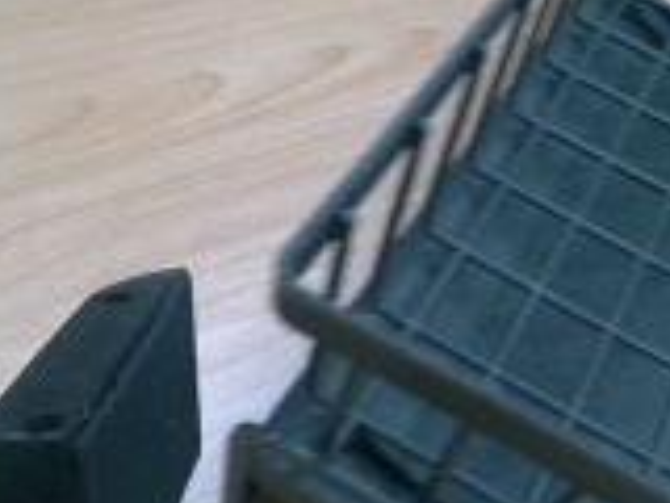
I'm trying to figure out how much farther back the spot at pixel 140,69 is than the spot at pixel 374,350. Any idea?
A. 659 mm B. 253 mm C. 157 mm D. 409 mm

C

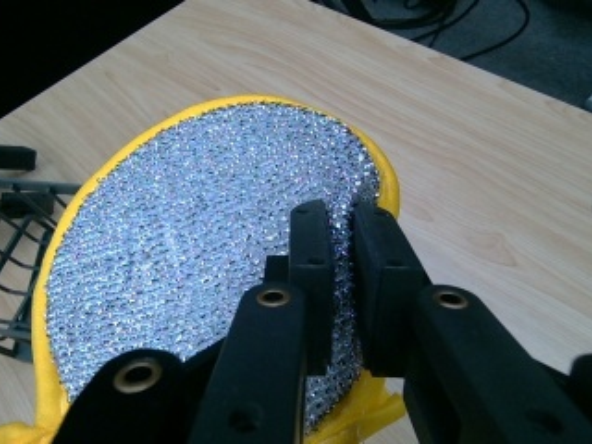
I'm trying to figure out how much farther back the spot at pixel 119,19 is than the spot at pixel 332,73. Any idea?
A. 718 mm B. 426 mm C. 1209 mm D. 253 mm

D

